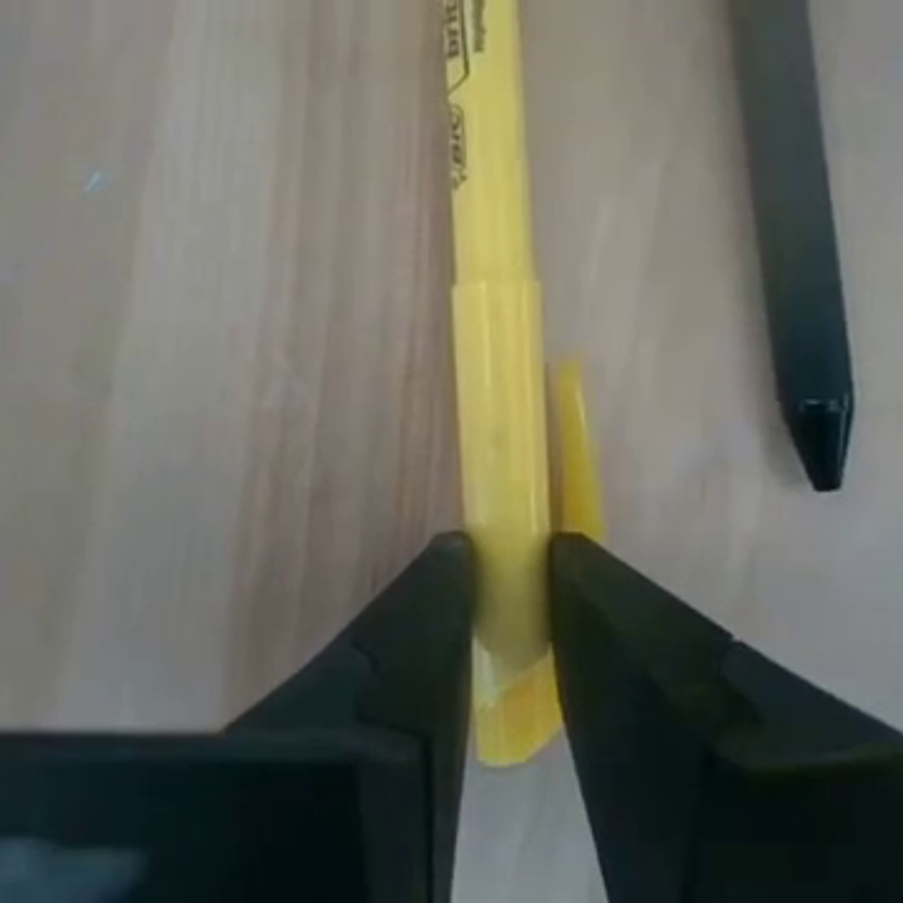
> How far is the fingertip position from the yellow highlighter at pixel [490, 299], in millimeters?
38mm
